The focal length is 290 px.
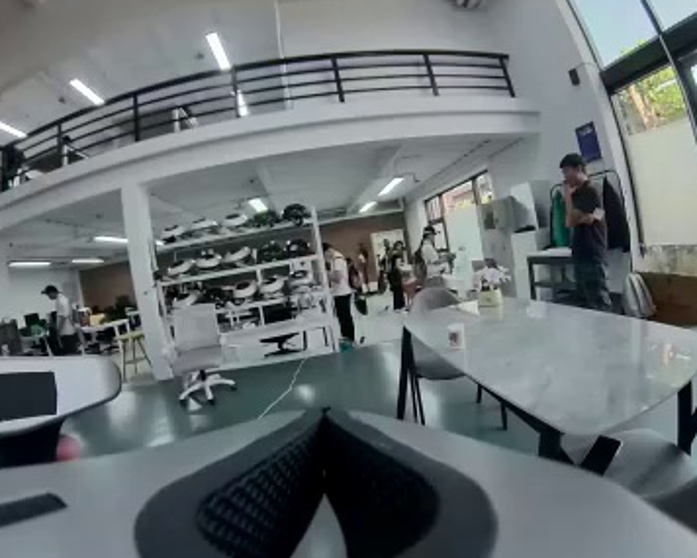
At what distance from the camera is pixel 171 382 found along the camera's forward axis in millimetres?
2894

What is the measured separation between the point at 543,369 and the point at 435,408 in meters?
1.376

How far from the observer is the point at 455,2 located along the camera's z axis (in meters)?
3.392

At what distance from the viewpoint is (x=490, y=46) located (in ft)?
11.504

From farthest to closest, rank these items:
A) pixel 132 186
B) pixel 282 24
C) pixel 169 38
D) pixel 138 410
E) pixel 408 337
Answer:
pixel 169 38
pixel 282 24
pixel 132 186
pixel 138 410
pixel 408 337

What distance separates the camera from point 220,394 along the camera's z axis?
2.499m

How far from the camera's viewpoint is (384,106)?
3.025 meters

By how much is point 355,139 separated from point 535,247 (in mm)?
2627

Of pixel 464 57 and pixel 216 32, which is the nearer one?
pixel 464 57

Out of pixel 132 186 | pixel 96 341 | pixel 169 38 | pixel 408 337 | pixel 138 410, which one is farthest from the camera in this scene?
pixel 96 341

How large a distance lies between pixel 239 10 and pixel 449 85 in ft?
12.040

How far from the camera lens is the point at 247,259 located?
3.300 m

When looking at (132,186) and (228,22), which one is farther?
(228,22)

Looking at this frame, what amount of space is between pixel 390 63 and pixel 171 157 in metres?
2.938

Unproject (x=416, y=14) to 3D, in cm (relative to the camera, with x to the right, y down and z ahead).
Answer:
(103.1, -377.4, 333.2)

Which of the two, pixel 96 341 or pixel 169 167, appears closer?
pixel 169 167

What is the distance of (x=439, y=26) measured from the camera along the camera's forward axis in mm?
3389

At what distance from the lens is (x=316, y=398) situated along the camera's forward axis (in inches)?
89.30

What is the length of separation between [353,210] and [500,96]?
3747mm

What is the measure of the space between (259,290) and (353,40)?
3.471m

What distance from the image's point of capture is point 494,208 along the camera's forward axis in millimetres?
3921

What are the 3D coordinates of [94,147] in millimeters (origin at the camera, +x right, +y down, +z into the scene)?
(-3311, -1710, 2897)

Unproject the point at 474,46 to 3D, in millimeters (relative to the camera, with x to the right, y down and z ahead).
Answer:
(1903, -3378, 3475)
